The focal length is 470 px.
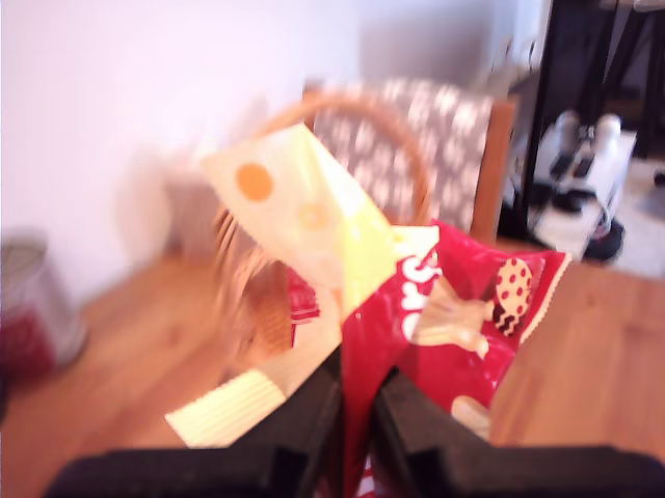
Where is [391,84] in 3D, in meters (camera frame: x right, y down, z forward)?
(0.070, -0.232, 0.641)

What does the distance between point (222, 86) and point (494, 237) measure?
0.432 m

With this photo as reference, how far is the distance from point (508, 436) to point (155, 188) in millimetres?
512

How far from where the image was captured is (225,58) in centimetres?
66.0

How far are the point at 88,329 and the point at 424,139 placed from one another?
472 millimetres

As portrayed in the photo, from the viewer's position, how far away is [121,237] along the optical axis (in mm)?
608

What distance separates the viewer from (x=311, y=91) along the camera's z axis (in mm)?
714

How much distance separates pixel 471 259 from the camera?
5.61 inches

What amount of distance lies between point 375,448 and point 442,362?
0.042 m

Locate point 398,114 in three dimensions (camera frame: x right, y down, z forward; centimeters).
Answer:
(7.9, -18.9, 63.4)

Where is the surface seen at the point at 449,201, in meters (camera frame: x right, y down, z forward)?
(0.150, -0.073, 0.643)

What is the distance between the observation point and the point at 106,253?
0.597m

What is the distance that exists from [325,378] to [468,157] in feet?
1.796

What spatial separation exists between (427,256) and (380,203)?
0.582m

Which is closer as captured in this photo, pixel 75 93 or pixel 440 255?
pixel 440 255

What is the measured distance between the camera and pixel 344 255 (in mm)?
105

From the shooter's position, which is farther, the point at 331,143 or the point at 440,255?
the point at 331,143

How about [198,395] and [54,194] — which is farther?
[54,194]

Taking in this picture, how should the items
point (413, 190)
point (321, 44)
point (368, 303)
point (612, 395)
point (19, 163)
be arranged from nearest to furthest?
point (368, 303) → point (612, 395) → point (19, 163) → point (413, 190) → point (321, 44)

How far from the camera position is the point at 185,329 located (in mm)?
522

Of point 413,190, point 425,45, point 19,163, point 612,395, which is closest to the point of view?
point 612,395

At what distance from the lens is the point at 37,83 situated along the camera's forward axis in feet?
1.591

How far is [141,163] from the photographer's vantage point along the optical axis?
603mm
